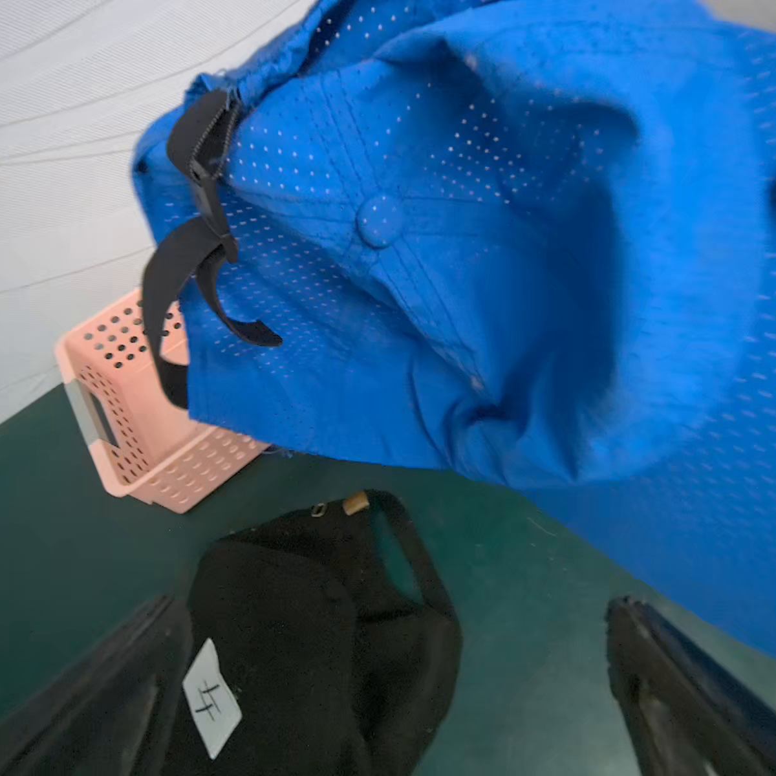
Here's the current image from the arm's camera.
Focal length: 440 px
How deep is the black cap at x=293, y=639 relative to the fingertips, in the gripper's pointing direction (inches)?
4.3
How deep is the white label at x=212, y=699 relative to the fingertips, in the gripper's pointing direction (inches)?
3.7
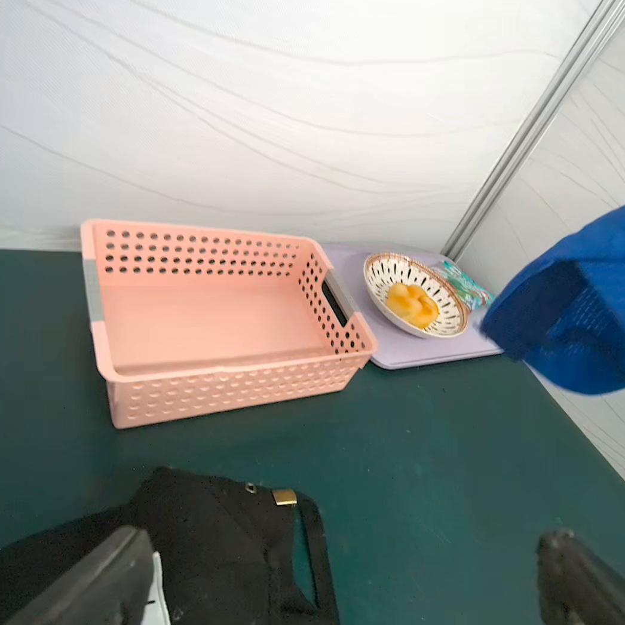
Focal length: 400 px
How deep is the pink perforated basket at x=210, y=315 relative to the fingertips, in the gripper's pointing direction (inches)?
15.4
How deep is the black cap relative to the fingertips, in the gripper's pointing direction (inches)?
4.1
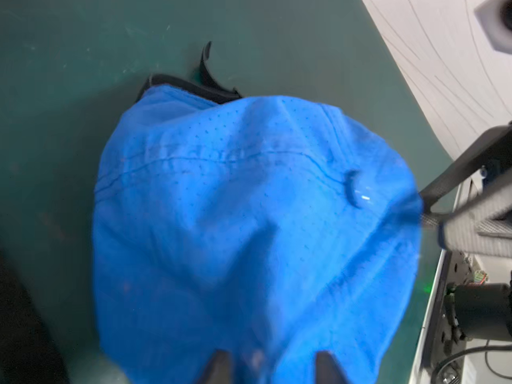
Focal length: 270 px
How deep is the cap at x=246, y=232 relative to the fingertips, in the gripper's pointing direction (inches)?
0.7
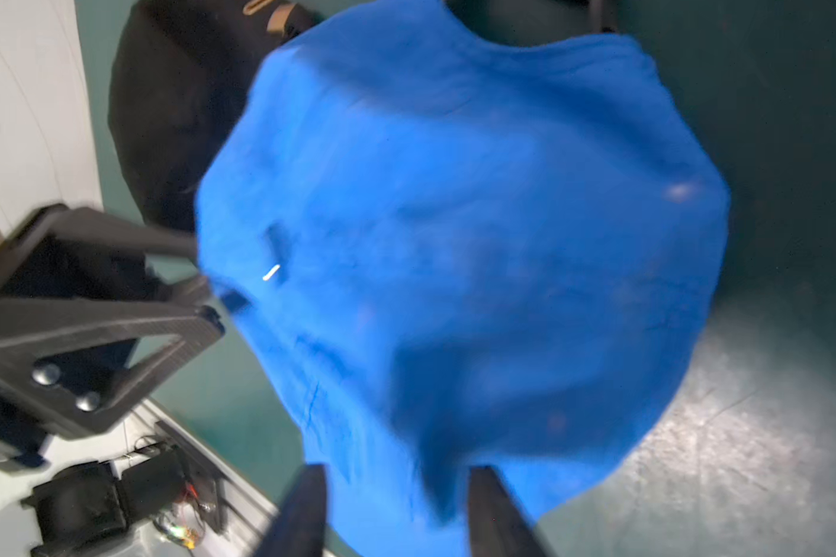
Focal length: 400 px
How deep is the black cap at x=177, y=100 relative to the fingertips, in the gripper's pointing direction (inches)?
8.3
